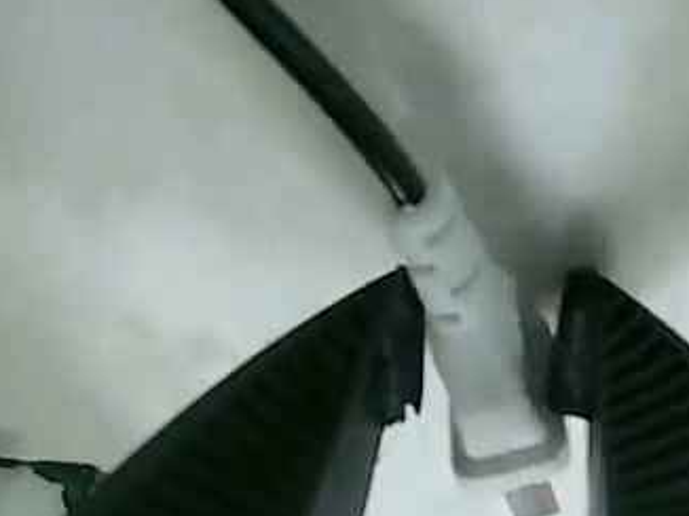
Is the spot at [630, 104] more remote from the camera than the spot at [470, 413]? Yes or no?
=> No
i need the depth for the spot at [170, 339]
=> 163 mm
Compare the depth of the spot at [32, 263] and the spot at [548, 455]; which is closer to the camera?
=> The spot at [548, 455]
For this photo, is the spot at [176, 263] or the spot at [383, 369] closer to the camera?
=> The spot at [383, 369]
